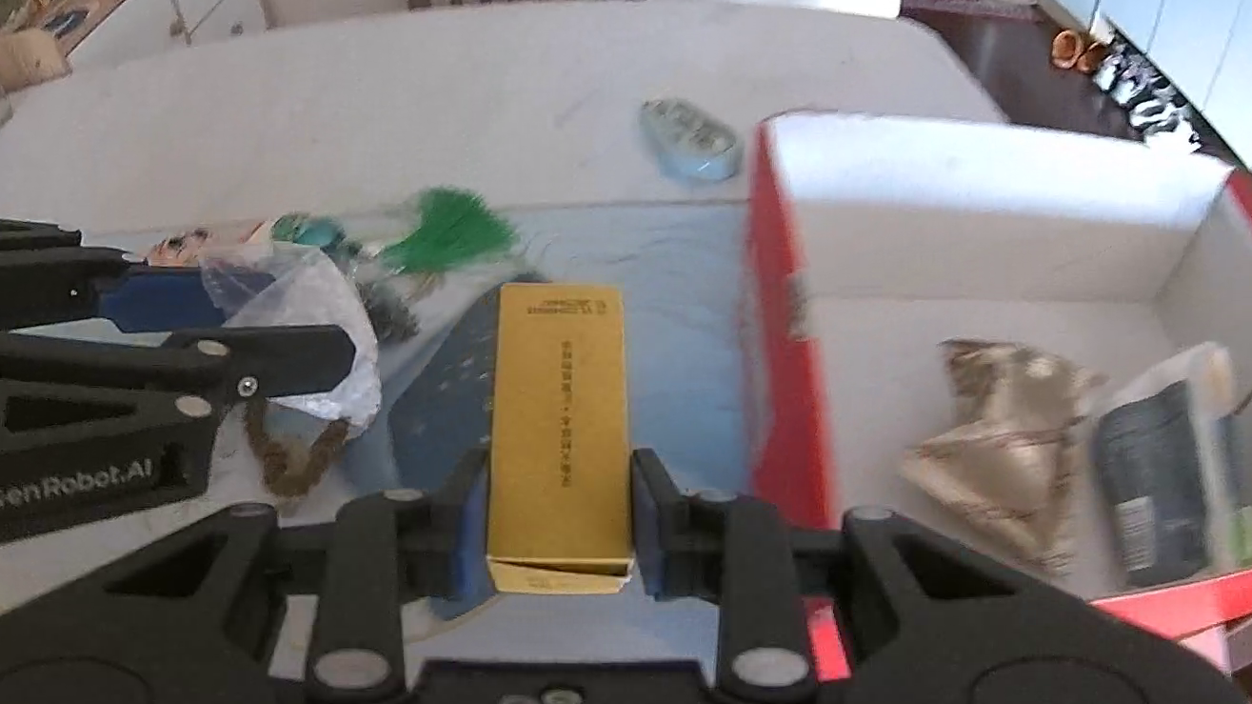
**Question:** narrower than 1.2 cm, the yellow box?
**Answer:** no

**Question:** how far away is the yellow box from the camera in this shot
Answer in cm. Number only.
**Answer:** 13.6

